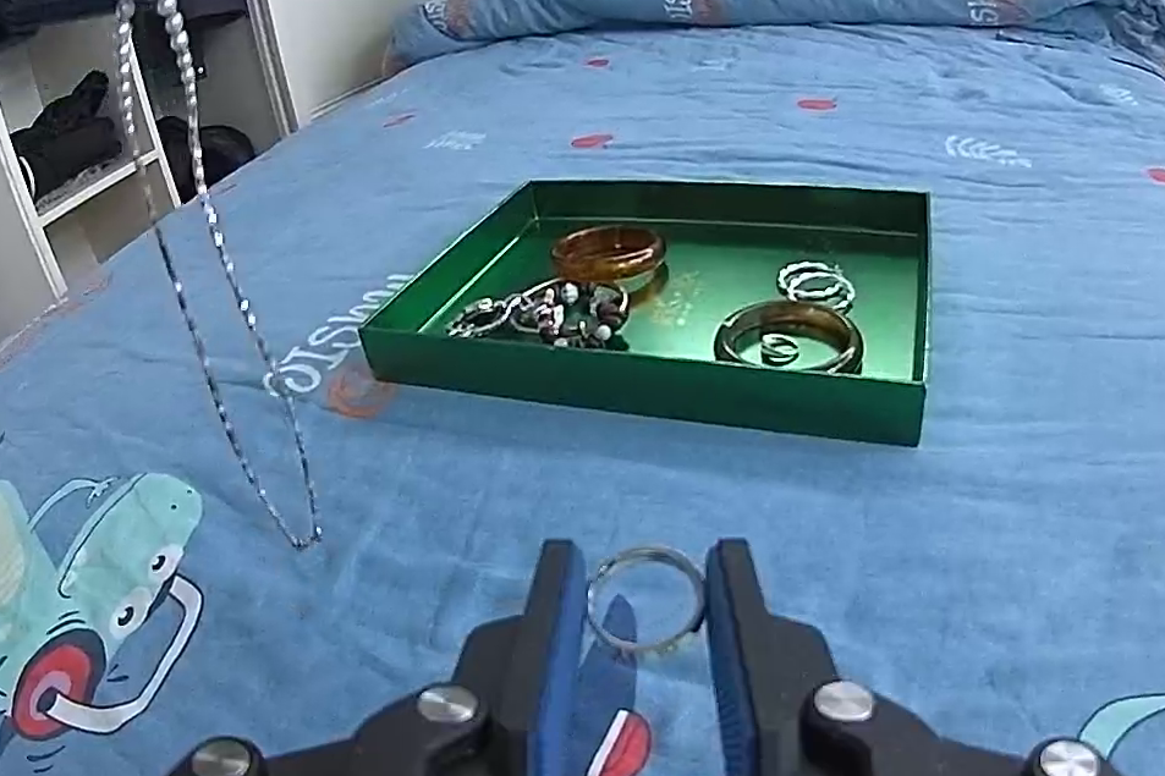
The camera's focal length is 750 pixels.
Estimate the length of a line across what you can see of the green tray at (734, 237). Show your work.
Physical size ~ 30.7 cm
Edge pixels: (410, 282), (928, 319)
Size in pixels = sqrt((928 - 410)**2 + (319 - 282)**2) = 519 px
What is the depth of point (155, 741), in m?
0.231
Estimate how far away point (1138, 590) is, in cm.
22.8
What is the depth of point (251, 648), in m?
0.268
